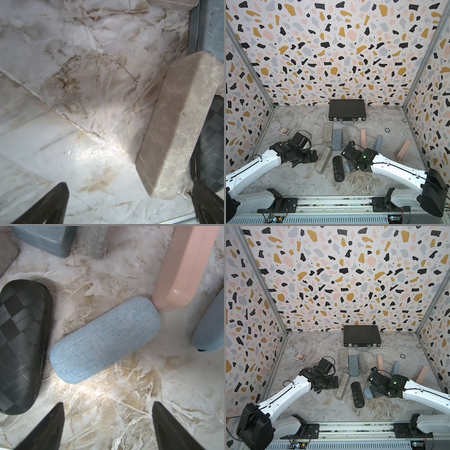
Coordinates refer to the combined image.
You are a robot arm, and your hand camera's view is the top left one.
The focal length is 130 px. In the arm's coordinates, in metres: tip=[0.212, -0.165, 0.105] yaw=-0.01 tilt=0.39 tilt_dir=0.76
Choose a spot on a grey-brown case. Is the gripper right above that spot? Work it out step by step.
Grey-brown case: at (175, 123)
Spot straight below the gripper: (111, 140)
Gap right in the picture ≈ 0.061 m
Gap up in the picture ≈ 0.034 m
Picture right, in the arm's axes = (cos(yaw), sin(yaw)) = (cos(-0.01), sin(-0.01)) = (1.000, -0.010)
Picture up, in the arm's axes = (-sin(yaw), cos(yaw)) = (0.010, 1.000)
Move = gap right × picture right + gap up × picture up = 0.061 × (1.000, -0.010) + 0.034 × (0.010, 1.000) = (0.061, 0.033) m
Target = tip + move = (0.212, -0.165) + (0.061, 0.033) = (0.273, -0.132) m
Length of the move = √(0.061² + 0.033²) = 0.069 m
Lined up (within 0.02 m)? 0.069 ≥ 0.02, so no
